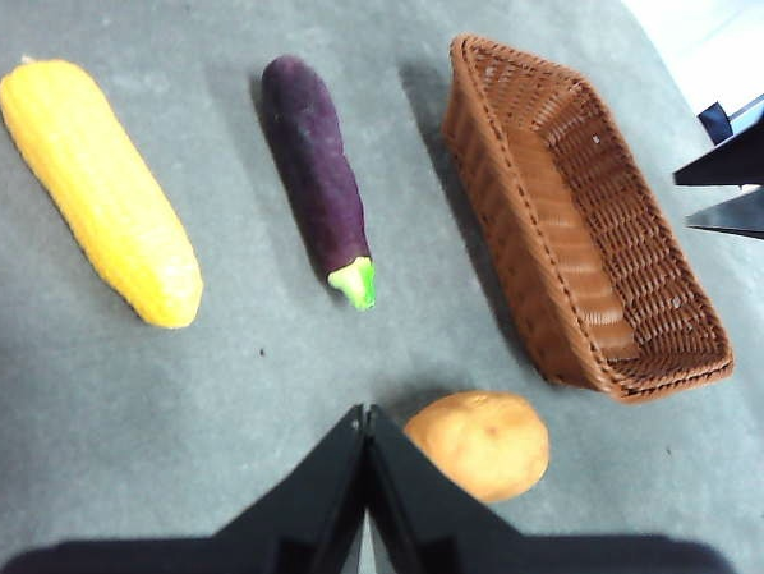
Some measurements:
Q1. Across and up/down, how far is the purple eggplant from where the TCP is pointing? [mm]
A1. 26 millimetres to the left and 27 millimetres up.

Q2. Find the depth of the yellow corn-like cob. [mm]
A2. The yellow corn-like cob sits about 247 millimetres away.

Q3. How far must I translate sideways so my jaws align with the yellow corn-like cob? [mm]
A3. Probably 112 millimetres to the left.

Q4. Forward gap along the gripper's axis between gripper tips and the purple eggplant? [mm]
A4. Something like 220 millimetres.

